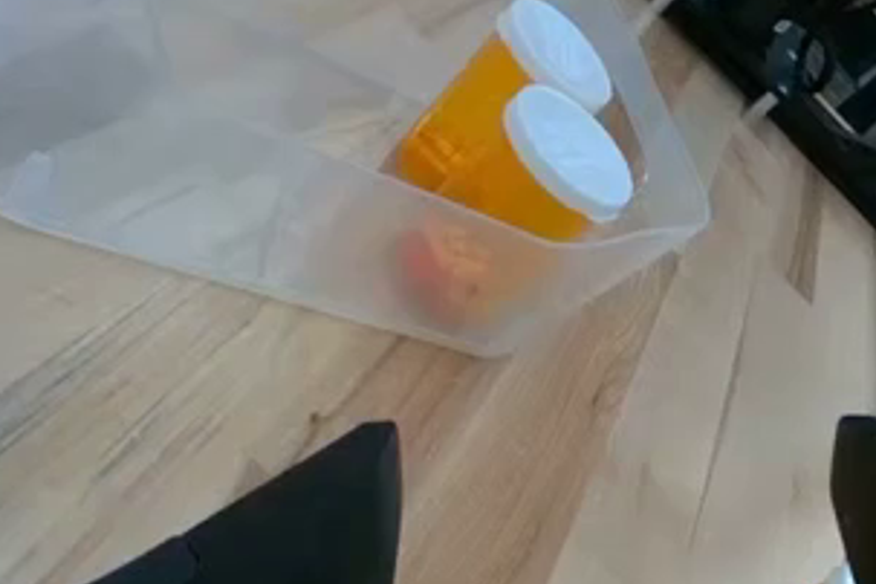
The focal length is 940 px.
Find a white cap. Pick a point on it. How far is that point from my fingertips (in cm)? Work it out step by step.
Where the fingertips would meet: pixel (628, 461), depth ~ 11.0 cm
White cap: pixel (565, 146), depth ~ 26.7 cm
Ahead = object depth - fingertip depth = 26.7 - 11.0 = 15.7 cm
Right of the fingertips ~ -0.4 cm
Down from the fingertips ~ -6.2 cm
Straight-line distance = sqrt(ahead**2 + right**2 + down**2) = sqrt(15.7**2 + (-0.4)**2 + (-6.2)**2) = 16.9 cm
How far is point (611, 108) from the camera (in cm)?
31.4
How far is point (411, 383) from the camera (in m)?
0.28
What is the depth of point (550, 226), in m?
0.26
